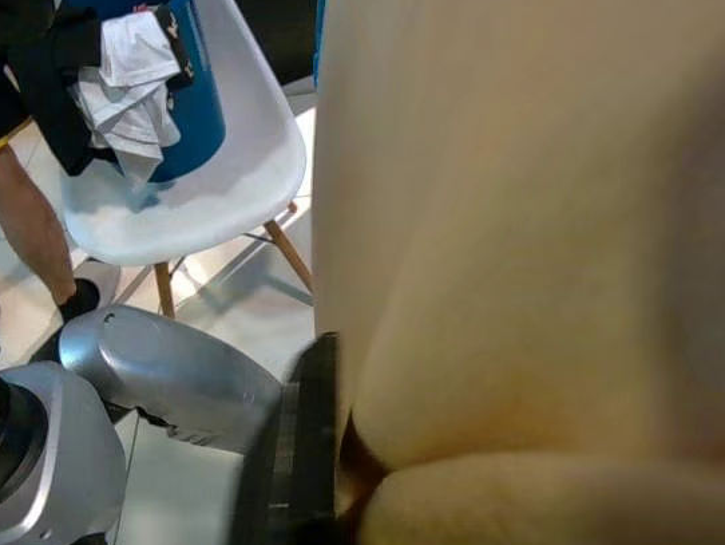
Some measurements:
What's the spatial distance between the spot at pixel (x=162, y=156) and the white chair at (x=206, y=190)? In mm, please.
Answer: Straight line: 90 mm.
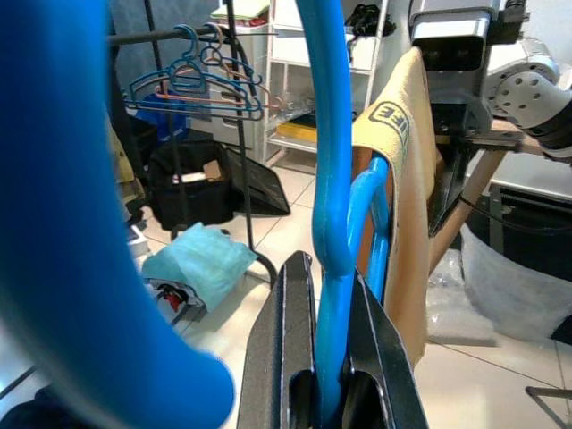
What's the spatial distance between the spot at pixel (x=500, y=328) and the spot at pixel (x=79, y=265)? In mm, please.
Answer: Straight line: 1420 mm.
